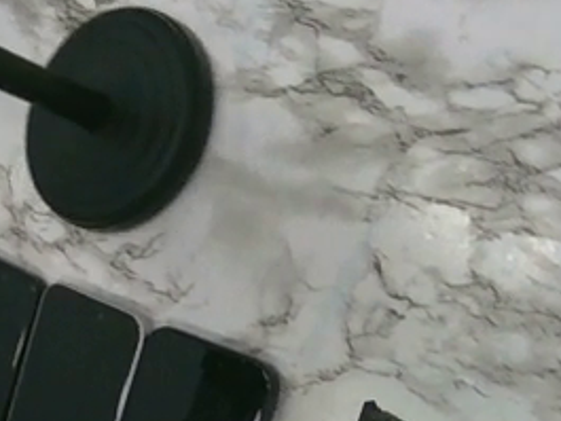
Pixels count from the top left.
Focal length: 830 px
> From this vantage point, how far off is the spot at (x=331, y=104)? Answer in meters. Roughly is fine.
Around 0.37 metres.
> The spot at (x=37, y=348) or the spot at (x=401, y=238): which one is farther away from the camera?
The spot at (x=37, y=348).
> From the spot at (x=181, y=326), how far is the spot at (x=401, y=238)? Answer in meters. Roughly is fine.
Around 0.11 metres.
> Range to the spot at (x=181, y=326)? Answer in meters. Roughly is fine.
Around 0.39 metres.
